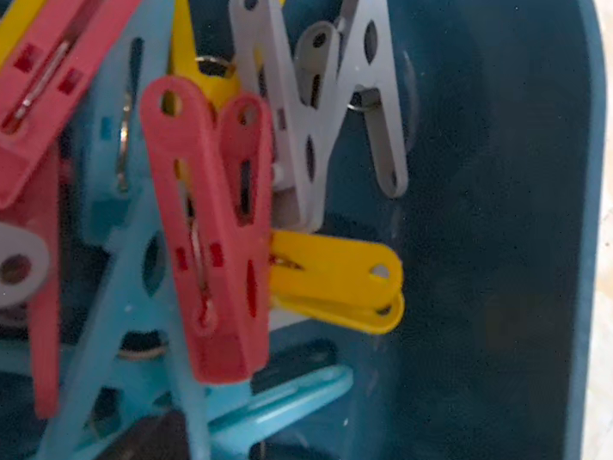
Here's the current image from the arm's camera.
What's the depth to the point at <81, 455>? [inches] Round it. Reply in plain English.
Maybe 5 inches.
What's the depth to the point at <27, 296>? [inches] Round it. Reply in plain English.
Maybe 4 inches.
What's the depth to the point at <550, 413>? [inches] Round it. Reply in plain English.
Maybe 5 inches.
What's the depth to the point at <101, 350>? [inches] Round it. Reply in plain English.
Maybe 5 inches.
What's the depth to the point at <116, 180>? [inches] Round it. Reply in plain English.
Maybe 5 inches.
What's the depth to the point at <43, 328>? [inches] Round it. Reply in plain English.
Maybe 5 inches.
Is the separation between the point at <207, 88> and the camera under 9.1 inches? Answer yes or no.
Yes
